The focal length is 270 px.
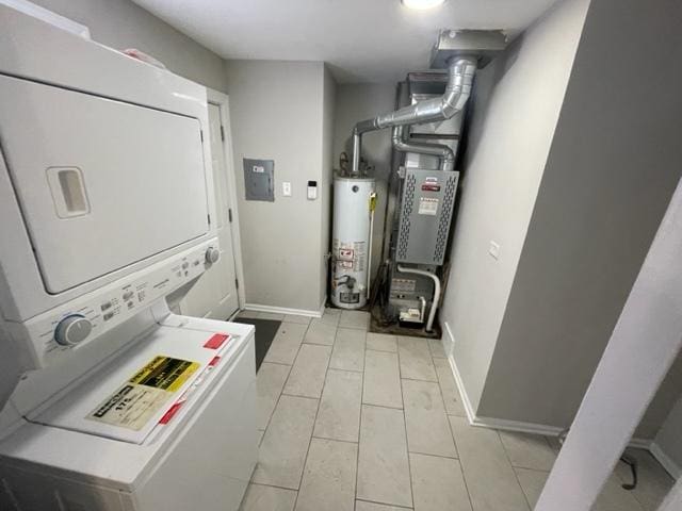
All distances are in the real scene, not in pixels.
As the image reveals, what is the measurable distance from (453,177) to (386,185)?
3.13ft

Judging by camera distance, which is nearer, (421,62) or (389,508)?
(389,508)

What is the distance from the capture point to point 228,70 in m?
2.23

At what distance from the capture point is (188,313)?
6.79 feet

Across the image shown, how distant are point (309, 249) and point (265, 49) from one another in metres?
1.59

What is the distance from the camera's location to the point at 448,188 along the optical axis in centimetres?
225

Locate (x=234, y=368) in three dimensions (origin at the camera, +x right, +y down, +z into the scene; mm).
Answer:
(-393, 420, 1011)

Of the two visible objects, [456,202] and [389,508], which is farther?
[456,202]

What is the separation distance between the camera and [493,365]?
1.60m

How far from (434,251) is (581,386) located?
1291 millimetres

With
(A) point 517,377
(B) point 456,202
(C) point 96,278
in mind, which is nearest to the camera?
(C) point 96,278

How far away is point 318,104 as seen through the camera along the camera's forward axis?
2.23 meters

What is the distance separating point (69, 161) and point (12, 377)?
476mm

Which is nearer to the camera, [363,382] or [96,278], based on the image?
[96,278]

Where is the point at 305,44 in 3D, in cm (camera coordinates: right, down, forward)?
(-24, -142, 183)

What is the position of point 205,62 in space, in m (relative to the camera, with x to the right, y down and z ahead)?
(-0.98, -1.39, 1.96)

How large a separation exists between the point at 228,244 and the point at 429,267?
1912 mm

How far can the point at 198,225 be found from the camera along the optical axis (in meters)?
1.00

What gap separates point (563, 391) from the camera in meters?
1.63

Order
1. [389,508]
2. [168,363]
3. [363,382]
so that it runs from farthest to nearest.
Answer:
[363,382] → [389,508] → [168,363]

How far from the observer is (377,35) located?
1.65m

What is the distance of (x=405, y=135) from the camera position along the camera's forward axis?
242 centimetres

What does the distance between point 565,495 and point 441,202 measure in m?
2.01
